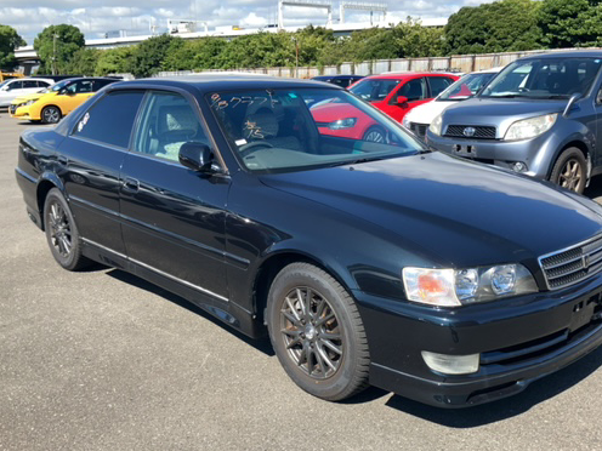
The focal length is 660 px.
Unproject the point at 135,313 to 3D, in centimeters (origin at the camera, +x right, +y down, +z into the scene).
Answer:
(-116, 62, 466)

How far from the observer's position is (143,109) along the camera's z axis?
15.2 feet

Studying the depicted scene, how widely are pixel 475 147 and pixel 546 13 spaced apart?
145 feet

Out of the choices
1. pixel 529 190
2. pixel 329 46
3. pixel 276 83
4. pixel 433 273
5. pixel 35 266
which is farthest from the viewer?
pixel 329 46

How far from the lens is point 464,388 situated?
2795mm

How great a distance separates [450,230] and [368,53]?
55602 mm

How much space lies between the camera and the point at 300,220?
3.29 metres

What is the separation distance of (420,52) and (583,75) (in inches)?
1936

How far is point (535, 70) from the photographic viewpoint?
8.37 meters

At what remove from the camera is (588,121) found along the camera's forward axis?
7419mm

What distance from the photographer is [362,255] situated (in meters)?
2.98

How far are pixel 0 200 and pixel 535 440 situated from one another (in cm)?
805

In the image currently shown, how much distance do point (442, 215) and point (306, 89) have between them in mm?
1855

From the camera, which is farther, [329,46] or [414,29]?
[329,46]

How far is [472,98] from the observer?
863cm

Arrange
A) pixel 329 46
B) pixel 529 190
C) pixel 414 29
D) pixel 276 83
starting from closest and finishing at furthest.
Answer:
pixel 529 190
pixel 276 83
pixel 414 29
pixel 329 46

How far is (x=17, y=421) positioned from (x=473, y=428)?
2.21 m

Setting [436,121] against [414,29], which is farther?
[414,29]

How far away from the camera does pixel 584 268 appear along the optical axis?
3182 millimetres

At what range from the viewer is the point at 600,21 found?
42.8 m

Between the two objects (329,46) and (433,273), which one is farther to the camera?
(329,46)

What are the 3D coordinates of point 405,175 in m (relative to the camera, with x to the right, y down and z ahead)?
(0.61, -0.29, 3.81)

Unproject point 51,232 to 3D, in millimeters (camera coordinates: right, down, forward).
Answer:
(-2125, 59, 5705)
